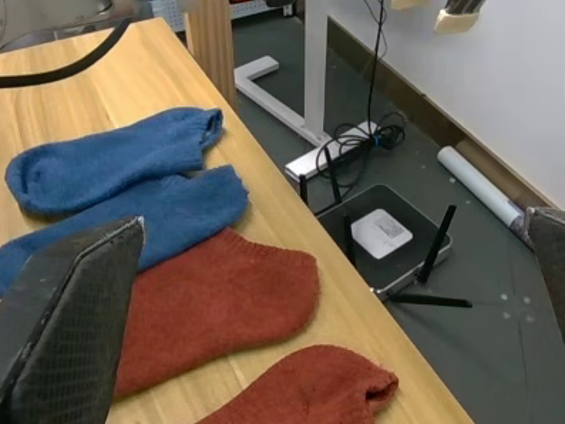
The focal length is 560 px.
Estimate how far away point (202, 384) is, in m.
0.31
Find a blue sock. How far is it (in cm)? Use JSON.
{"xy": [64, 177], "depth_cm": 43.1}
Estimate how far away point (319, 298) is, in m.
0.35
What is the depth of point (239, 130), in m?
0.49
